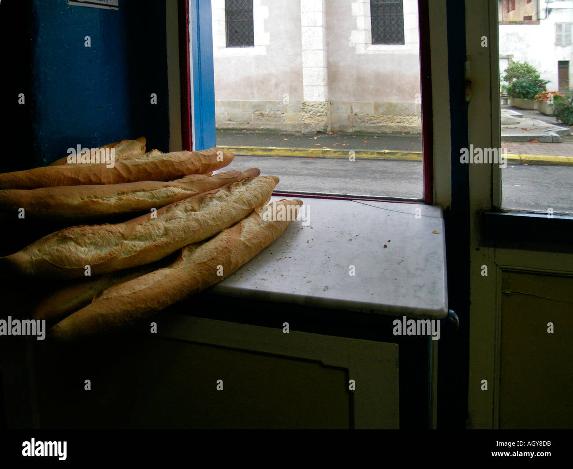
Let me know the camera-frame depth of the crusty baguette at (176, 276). 1.416 metres.
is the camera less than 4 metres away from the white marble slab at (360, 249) Yes.
